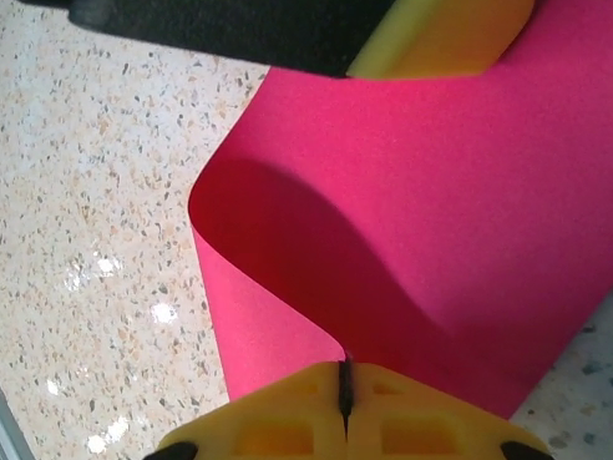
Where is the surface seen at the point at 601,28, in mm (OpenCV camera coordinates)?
(51, -35, 79)

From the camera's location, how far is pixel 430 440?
7.1cm

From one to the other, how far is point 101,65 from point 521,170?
155 mm

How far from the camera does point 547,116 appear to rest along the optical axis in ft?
0.282

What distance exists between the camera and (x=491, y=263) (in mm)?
95

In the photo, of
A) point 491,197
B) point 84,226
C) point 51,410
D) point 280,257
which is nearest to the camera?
point 491,197

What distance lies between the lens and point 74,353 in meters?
0.210

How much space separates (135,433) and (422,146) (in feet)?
0.499

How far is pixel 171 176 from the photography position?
16.0 centimetres

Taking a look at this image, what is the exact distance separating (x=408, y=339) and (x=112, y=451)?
0.476 feet

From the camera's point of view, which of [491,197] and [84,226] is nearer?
[491,197]

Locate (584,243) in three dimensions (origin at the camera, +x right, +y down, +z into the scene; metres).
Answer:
(0.050, 0.002, 0.085)

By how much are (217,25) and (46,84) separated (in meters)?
0.180

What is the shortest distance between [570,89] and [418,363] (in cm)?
6.4

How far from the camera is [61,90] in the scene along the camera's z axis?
7.85 inches

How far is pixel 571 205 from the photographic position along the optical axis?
0.085m

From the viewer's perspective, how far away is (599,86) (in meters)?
0.080

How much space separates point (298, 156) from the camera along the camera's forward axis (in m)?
0.124

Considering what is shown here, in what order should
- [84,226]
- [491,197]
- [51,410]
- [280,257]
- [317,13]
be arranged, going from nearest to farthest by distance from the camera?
1. [317,13]
2. [491,197]
3. [280,257]
4. [84,226]
5. [51,410]

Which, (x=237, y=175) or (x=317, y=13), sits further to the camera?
(x=237, y=175)

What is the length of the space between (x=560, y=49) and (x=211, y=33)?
0.206ft

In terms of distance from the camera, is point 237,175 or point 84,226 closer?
point 237,175

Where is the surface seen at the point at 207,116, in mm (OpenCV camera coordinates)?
(-29, -34, 147)
